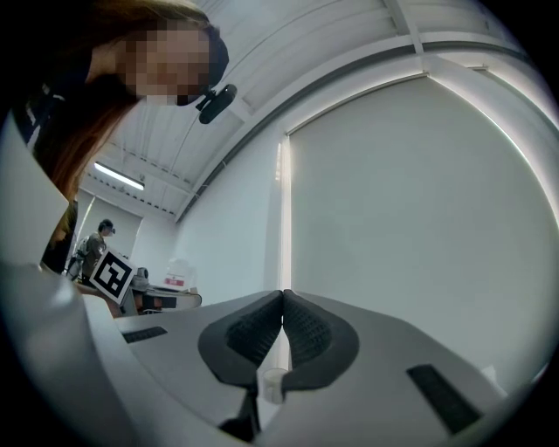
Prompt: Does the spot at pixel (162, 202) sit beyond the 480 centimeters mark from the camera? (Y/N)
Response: N.

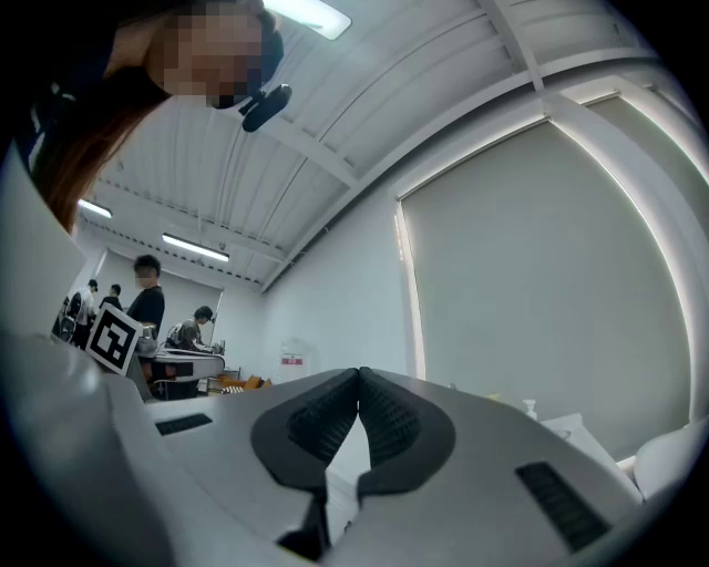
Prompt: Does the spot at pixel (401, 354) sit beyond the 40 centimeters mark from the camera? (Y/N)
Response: Y.

